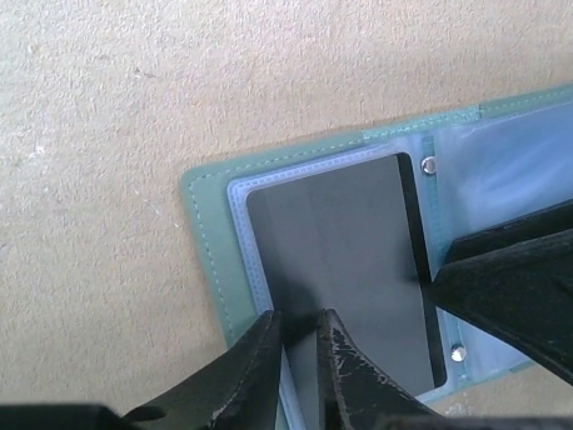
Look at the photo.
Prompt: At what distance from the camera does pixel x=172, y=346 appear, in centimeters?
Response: 15.6 cm

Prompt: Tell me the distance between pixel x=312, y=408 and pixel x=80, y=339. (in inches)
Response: 3.1 in

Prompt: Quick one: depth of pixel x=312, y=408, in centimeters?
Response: 16.5 cm

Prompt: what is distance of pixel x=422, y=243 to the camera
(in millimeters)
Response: 165 mm

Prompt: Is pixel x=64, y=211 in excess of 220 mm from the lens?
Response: no

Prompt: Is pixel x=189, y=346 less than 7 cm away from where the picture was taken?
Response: no

